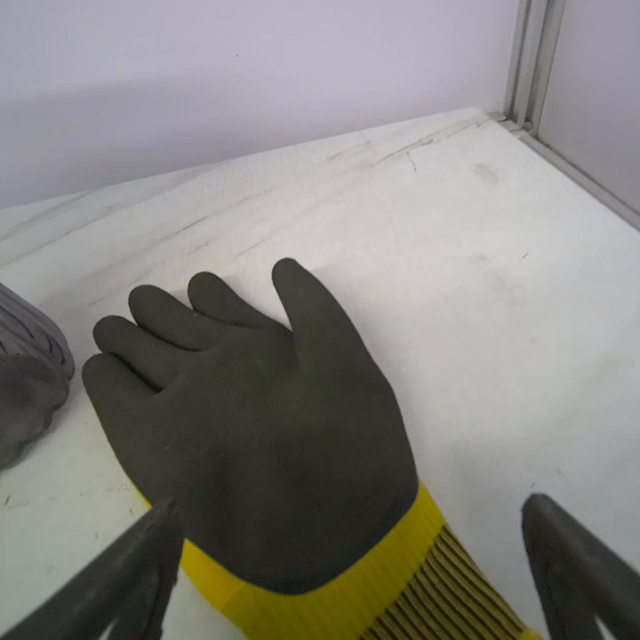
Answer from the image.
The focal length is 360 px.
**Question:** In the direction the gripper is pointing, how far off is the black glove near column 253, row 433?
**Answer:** 5.1 cm

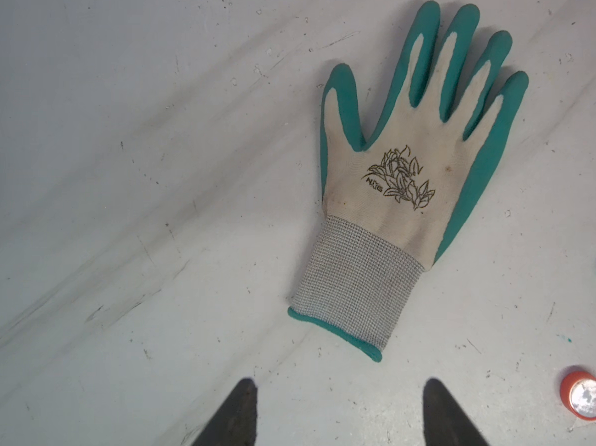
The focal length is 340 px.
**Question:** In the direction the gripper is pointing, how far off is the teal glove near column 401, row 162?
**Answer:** 15.6 cm

